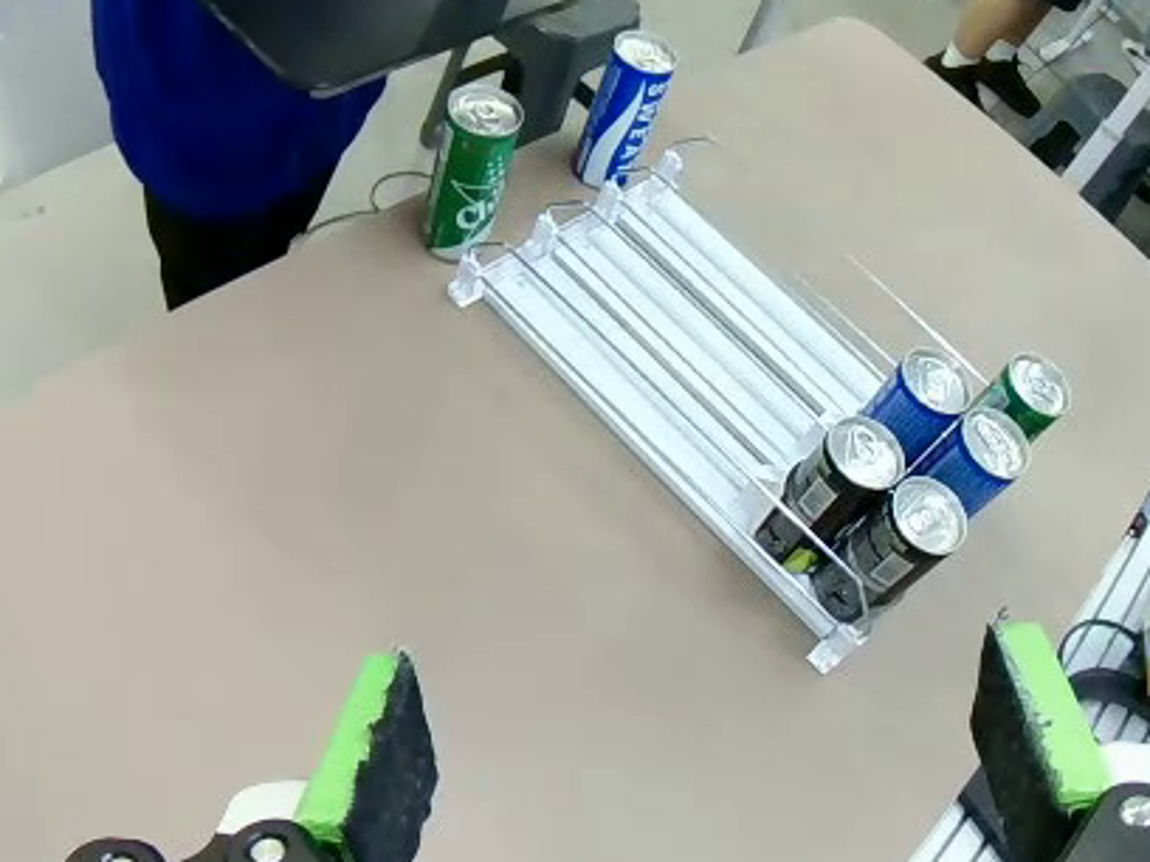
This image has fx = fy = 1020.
Side to side, the width of the blue can @ (923, 398) is about six centimetres.
